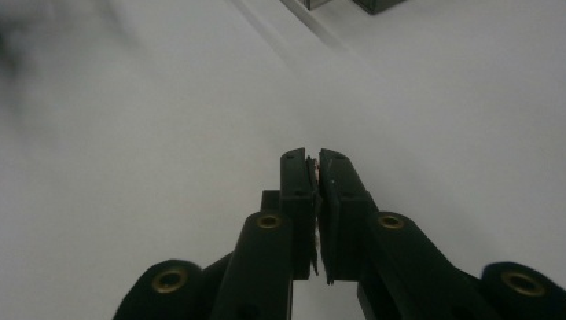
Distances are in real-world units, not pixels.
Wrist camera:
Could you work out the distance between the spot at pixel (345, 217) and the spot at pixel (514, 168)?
17.7 cm
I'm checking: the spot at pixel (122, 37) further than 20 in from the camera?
No
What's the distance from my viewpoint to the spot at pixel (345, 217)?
7.5 cm
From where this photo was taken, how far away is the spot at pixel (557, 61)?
23.2 cm
